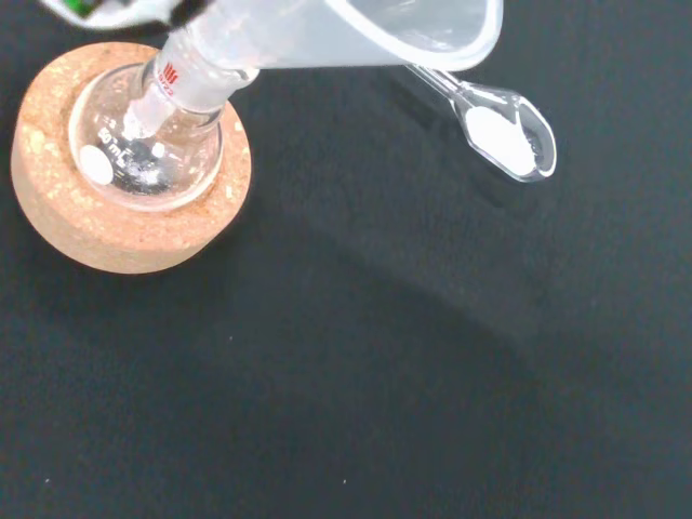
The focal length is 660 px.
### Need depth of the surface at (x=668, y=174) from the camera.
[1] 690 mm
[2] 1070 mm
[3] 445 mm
3

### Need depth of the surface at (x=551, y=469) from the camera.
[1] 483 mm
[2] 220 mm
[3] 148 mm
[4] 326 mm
4

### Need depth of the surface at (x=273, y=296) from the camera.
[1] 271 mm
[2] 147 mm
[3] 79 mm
1

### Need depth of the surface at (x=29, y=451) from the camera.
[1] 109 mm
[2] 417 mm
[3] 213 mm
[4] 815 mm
3

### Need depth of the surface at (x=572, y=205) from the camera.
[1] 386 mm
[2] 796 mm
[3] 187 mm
1

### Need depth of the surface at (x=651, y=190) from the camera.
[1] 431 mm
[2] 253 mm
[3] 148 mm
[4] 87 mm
1

